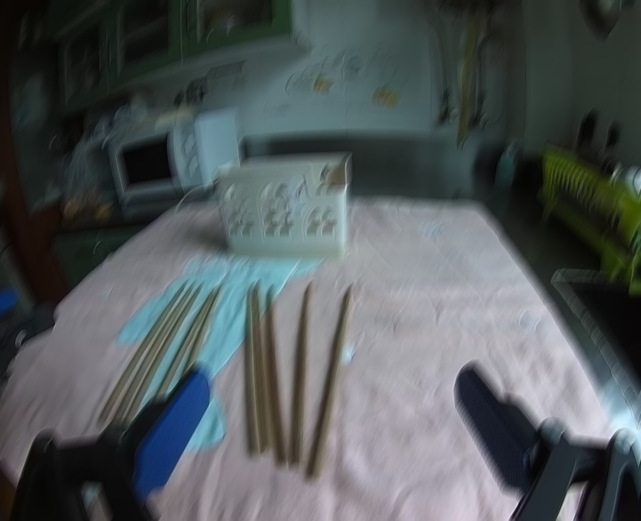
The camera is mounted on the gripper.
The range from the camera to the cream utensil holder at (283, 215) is 42.5 centimetres.
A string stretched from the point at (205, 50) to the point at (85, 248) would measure 83.9 centimetres.
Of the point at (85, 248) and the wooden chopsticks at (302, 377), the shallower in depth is the wooden chopsticks at (302, 377).
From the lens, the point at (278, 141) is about 116.2 centimetres away.
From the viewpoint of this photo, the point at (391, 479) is 17.3 centimetres away.
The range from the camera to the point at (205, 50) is 73.6 centimetres.
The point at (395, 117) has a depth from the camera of 106.2 centimetres.
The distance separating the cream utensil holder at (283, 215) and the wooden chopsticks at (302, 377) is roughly 23.9 centimetres.
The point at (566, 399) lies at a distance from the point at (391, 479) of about 19.3 centimetres.
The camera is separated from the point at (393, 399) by 23.6 centimetres.
